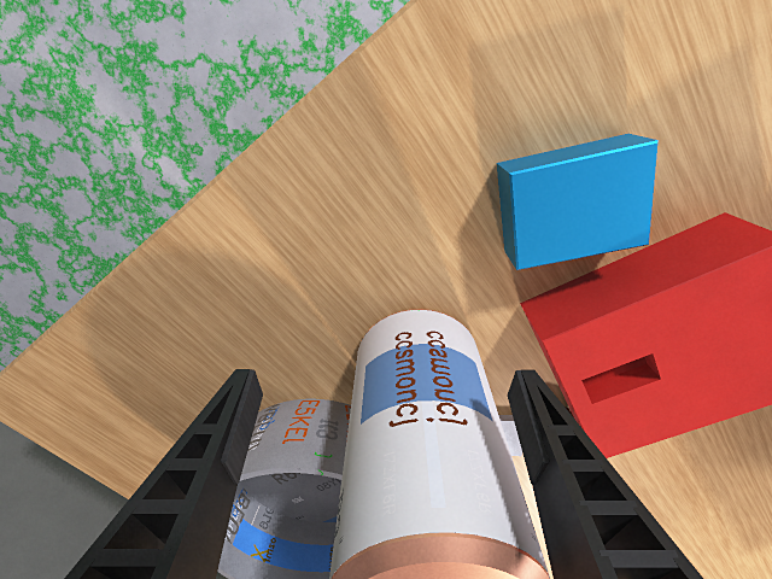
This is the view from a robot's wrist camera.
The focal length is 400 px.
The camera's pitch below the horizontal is 62°.
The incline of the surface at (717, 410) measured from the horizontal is 0°.
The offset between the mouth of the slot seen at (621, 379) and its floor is 1 cm.
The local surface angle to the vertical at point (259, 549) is 3°.
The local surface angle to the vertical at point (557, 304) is 0°.
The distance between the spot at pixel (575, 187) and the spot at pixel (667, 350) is 9 cm.
